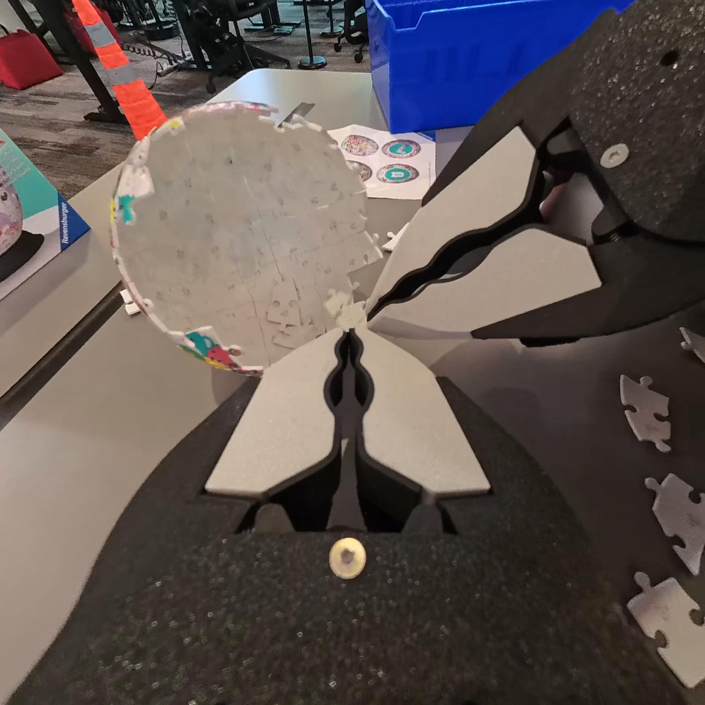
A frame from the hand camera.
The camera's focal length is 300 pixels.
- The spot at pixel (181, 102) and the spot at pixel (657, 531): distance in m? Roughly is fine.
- 3.24 metres
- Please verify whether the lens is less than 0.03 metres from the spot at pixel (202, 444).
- No
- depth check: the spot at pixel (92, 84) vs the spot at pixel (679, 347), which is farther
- The spot at pixel (92, 84)
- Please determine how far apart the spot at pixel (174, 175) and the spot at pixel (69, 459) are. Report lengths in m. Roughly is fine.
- 0.18 metres
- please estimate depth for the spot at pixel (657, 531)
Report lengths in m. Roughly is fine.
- 0.14 metres
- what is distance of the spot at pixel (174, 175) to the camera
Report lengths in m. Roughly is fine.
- 0.11 metres
